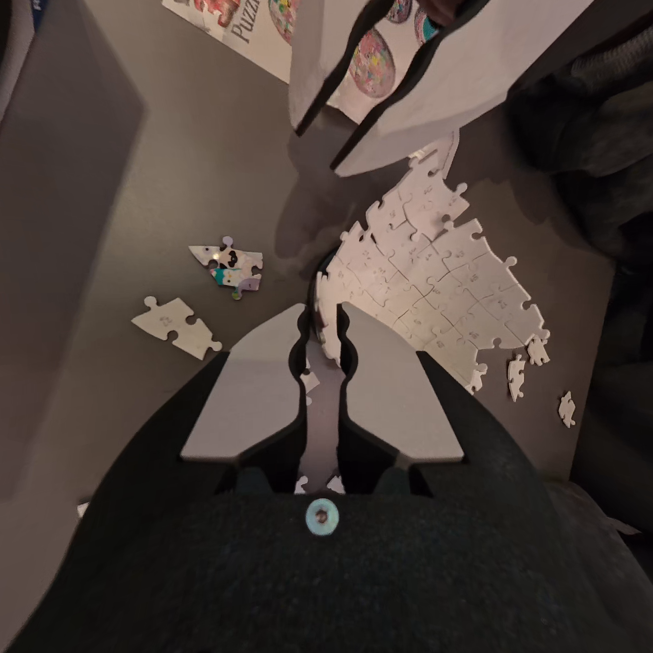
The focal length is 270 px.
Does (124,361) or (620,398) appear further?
(620,398)

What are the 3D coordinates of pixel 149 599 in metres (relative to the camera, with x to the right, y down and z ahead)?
(-0.026, 0.040, 0.040)

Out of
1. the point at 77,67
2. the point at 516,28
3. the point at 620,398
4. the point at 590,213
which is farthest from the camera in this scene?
the point at 620,398

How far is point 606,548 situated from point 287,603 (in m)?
0.34

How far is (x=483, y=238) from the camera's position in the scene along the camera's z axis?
164 millimetres

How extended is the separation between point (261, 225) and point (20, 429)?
15.9 cm

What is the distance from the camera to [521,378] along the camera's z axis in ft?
0.92

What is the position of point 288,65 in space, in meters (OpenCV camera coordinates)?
(-0.024, -0.165, 0.173)

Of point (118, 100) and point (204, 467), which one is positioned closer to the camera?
point (204, 467)

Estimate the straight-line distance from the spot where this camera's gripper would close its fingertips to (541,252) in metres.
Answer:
0.28

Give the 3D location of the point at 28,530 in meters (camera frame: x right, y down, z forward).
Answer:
(-0.145, 0.099, 0.133)

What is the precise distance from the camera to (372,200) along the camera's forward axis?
0.20m

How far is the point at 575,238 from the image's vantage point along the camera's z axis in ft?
1.02

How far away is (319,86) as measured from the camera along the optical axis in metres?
0.08

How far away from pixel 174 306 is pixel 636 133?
1.005 feet

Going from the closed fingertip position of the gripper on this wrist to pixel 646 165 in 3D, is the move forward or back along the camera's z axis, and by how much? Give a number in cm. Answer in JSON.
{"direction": "forward", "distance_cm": 6.6}

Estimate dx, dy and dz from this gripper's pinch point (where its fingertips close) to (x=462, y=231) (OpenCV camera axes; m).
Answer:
(0.084, -0.048, 0.023)

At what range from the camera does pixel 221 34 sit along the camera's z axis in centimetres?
15.6

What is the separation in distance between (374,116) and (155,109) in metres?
0.13

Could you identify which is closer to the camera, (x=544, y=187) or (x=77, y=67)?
(x=77, y=67)

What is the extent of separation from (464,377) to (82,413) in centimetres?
21.7

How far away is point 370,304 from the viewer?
0.618 feet

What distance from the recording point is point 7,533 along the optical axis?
0.13 m

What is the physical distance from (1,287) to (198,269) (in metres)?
0.08

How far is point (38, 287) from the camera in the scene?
0.429ft

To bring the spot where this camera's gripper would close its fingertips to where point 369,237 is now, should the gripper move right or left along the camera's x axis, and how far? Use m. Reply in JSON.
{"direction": "right", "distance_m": 0.027}

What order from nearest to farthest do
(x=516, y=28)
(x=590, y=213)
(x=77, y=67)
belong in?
(x=516, y=28), (x=77, y=67), (x=590, y=213)
